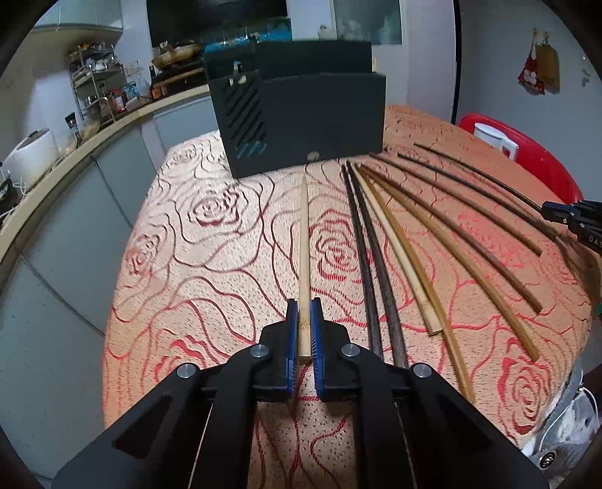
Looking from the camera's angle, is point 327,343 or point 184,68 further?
point 184,68

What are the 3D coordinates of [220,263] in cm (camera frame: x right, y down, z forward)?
(-6.3, 1.1, 17.5)

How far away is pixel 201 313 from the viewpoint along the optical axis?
14.4 cm

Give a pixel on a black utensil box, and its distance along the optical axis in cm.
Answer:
[305,117], 23.3 cm

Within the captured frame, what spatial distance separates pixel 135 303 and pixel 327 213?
0.187 m

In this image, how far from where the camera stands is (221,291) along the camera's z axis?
157mm

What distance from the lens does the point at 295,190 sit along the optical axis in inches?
9.33

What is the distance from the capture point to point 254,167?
265 mm

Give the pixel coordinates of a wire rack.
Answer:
(96,81)

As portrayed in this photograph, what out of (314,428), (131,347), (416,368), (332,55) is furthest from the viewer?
(332,55)

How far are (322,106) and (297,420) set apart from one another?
283 millimetres

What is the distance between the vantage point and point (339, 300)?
143 mm

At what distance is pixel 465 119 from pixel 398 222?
909 mm

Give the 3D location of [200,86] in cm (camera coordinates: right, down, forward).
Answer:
(-44.6, -72.8, 77.6)

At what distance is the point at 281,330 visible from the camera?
0.095 metres

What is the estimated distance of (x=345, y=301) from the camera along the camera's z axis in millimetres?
143

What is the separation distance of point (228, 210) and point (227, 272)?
8.3 cm

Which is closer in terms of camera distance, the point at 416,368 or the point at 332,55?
the point at 416,368

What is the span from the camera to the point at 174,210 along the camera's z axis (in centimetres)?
24.1
